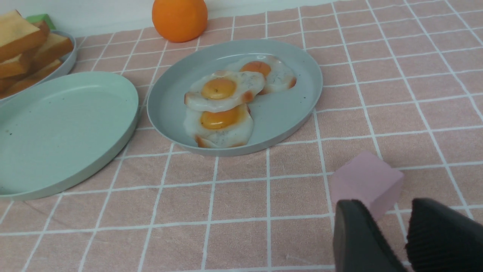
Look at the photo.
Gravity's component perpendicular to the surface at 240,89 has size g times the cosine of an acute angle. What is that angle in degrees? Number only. 6
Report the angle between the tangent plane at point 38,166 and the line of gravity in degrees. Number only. 89
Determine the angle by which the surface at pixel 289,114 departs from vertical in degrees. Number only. 87
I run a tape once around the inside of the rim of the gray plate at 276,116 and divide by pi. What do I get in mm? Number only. 178
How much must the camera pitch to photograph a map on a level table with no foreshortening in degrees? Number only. 47
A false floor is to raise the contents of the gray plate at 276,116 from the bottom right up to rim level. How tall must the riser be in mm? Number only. 16
